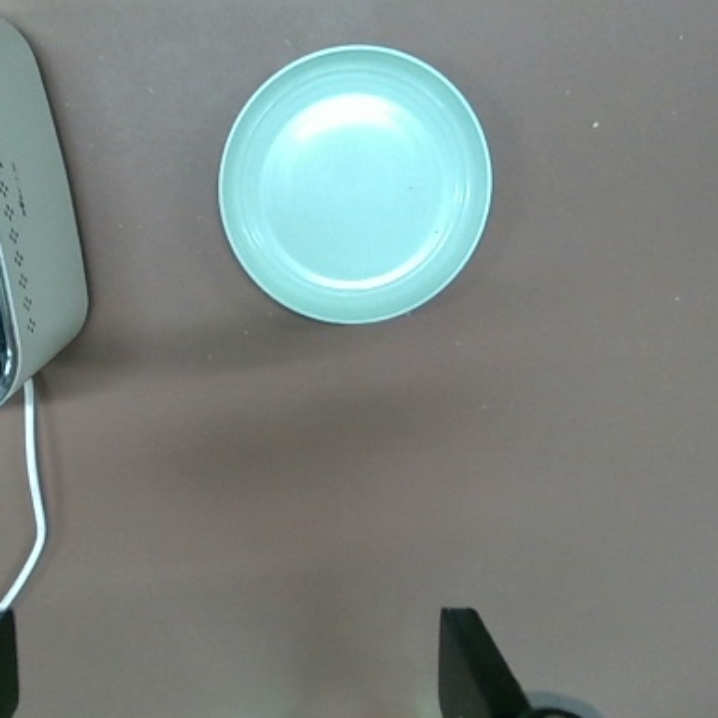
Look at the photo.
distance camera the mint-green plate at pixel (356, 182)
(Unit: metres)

0.538 m

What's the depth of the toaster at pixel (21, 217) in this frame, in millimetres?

424 mm

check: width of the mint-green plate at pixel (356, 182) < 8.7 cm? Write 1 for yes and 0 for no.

0

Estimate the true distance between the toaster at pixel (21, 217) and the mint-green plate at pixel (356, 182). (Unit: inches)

9.6 in

